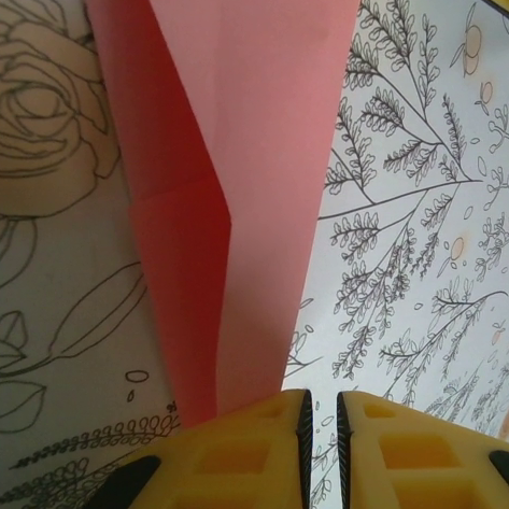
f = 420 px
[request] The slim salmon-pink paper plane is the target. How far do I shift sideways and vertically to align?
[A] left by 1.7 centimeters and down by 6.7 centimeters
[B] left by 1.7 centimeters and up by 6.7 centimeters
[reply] B
